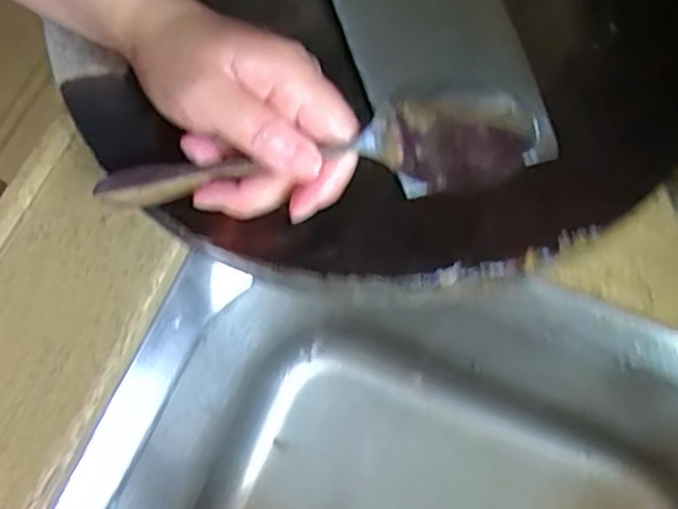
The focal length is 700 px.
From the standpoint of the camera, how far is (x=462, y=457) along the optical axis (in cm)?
50.4

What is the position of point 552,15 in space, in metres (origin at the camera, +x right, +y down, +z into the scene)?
(0.113, -0.127, 0.361)

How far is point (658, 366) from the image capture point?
1.184 feet

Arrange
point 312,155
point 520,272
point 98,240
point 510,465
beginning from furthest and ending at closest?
point 510,465
point 98,240
point 520,272
point 312,155

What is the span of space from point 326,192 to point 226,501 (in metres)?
0.32

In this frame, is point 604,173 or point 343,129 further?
point 604,173

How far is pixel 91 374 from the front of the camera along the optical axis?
34.2 cm

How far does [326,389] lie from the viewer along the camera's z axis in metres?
0.52

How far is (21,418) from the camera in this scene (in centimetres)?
33.8

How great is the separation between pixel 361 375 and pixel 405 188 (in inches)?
9.33

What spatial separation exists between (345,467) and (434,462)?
6.3cm

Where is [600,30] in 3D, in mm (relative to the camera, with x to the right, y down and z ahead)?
(135, -116, 351)

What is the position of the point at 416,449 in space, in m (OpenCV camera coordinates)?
(0.055, 0.135, 0.513)

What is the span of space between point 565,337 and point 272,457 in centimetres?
24.2

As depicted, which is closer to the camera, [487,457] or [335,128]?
[335,128]

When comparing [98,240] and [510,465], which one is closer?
[98,240]

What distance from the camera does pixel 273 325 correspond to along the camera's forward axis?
463 millimetres

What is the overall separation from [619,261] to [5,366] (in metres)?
0.30

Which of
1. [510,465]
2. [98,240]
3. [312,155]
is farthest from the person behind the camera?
[510,465]

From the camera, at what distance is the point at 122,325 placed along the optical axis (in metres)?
0.35

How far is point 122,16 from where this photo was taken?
0.29m

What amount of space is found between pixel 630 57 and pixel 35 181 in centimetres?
31.9

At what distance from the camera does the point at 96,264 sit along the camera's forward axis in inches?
14.21
